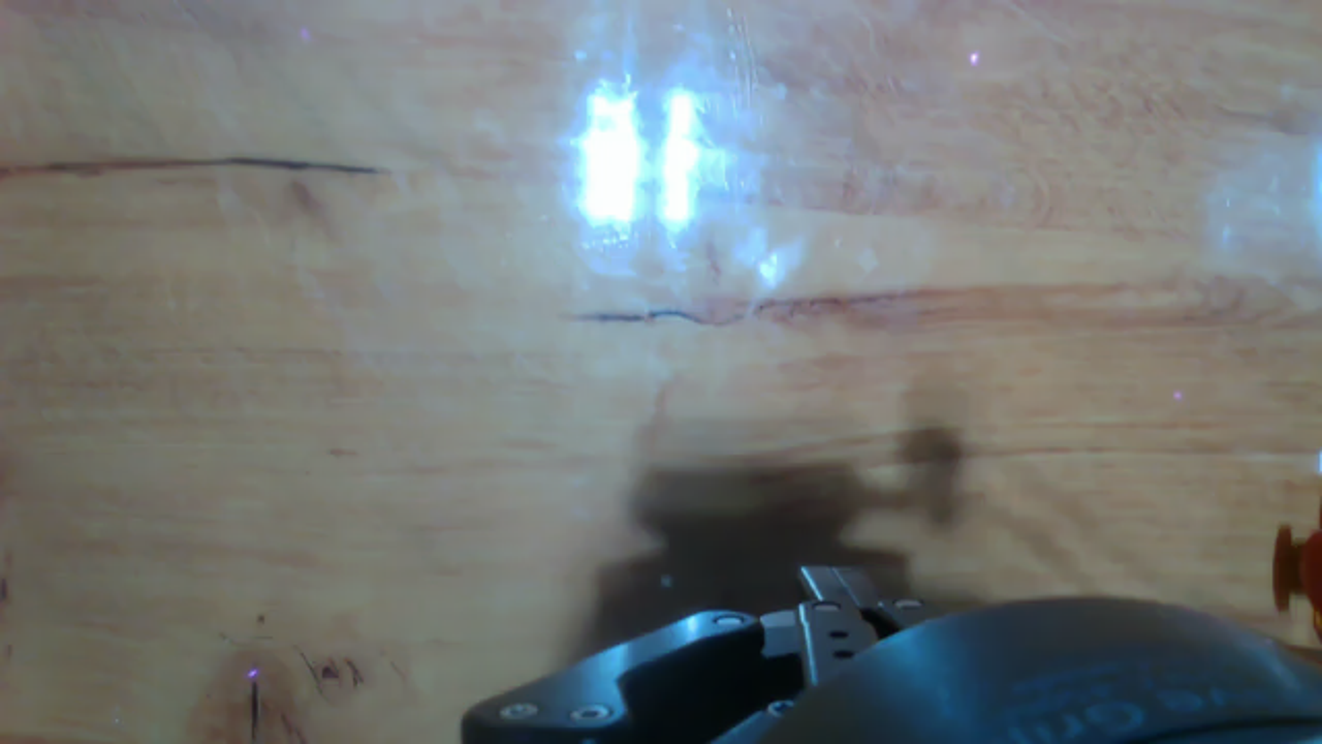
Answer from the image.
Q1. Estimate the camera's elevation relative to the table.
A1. The camera is at 42.4 centimeters.

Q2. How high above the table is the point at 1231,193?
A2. It's 0.0 centimeters up.

